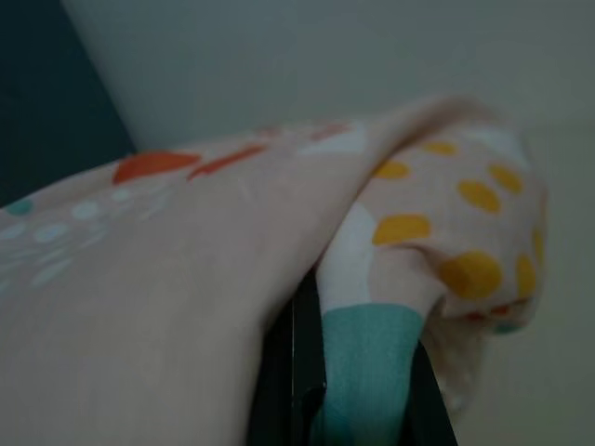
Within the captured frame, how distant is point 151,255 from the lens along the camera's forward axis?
0.09m

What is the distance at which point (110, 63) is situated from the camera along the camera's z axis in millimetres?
930

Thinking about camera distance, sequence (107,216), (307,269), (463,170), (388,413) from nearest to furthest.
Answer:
1. (388,413)
2. (307,269)
3. (463,170)
4. (107,216)

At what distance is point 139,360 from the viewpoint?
0.07 metres

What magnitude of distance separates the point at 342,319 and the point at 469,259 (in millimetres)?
34

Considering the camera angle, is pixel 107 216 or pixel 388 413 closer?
pixel 388 413

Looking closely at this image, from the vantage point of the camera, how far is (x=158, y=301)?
0.247ft

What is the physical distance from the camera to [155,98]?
3.093 feet

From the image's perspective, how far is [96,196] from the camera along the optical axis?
0.19 m

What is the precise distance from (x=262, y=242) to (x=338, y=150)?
1.64 inches

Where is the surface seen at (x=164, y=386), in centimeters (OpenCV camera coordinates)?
(-2.2, 2.7, 6.1)

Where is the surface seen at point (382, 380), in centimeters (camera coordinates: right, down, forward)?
(1.4, 2.7, 6.2)

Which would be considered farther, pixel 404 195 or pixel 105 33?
pixel 105 33

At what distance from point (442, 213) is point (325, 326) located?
4.0cm

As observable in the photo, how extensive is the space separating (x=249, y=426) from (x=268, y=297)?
2.2cm

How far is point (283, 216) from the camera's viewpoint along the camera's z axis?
0.09m

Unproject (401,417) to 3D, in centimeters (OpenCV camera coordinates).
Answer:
(1.7, 3.2, 6.1)

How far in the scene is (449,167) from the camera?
4.15 inches

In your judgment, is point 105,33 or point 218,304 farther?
point 105,33

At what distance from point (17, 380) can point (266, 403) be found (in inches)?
2.01

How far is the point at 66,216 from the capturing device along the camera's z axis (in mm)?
174

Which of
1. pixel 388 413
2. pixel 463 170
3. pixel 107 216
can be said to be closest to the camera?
pixel 388 413

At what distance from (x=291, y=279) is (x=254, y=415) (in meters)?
0.03
